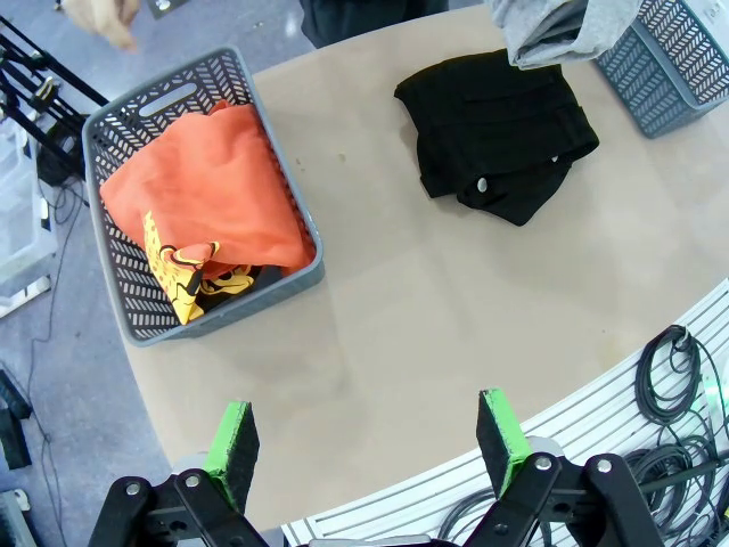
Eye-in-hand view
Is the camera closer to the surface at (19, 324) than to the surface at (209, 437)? No.
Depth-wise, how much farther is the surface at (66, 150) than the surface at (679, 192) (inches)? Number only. 39
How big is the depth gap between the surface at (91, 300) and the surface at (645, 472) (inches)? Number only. 34
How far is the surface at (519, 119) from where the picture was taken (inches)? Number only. 18
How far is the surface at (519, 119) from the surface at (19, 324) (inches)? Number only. 80
